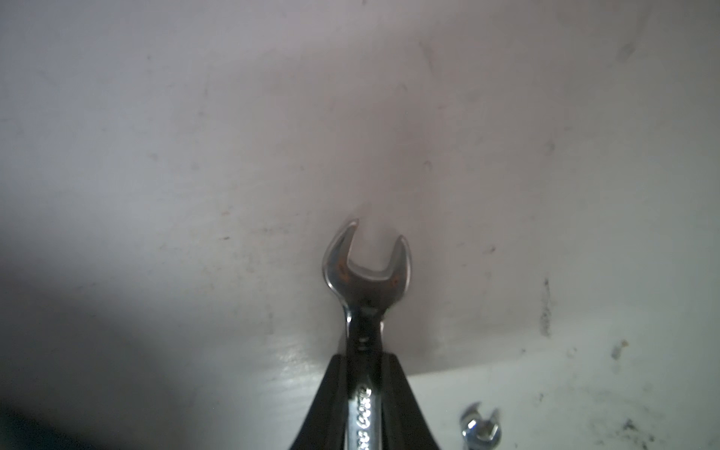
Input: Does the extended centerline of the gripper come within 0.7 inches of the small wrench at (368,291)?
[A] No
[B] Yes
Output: A
